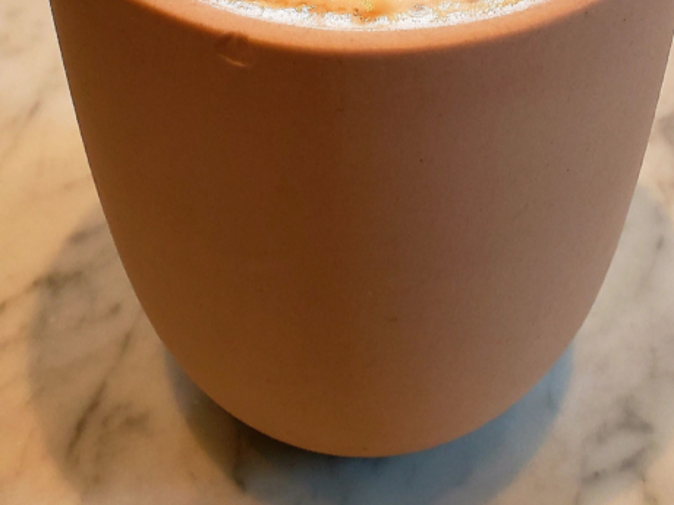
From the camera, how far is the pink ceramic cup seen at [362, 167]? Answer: Somewhere near 21.1 cm.
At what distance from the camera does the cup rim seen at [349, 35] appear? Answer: Roughly 20.2 cm.
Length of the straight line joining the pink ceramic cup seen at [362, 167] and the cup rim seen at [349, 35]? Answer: Straight line: 1.8 cm.
